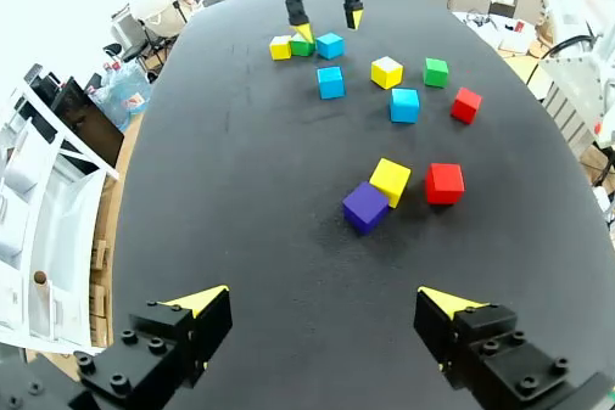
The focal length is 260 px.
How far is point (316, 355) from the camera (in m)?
0.191
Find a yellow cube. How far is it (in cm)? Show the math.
Pixel: (390, 177)
Opposite edges: (372, 175), (404, 189)
Apparent size = sqrt((404 - 372)**2 + (189 - 175)**2) = 35 px
Actual size ~ 3.2 cm
Depth = focal length * actual size / apparent size = 260 * 3.2 / 35 = 23.8 cm
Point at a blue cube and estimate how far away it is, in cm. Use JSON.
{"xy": [403, 107], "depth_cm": 26.9}
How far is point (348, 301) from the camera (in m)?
0.211
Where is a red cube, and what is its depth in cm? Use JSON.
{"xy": [445, 183], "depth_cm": 21.8}
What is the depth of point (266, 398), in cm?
17.5
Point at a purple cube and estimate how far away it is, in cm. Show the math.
Pixel: (365, 205)
Opposite edges: (351, 192), (379, 221)
Apparent size = sqrt((379 - 351)**2 + (221 - 192)**2) = 40 px
Actual size ~ 3.5 cm
Depth = focal length * actual size / apparent size = 260 * 3.5 / 40 = 22.8 cm
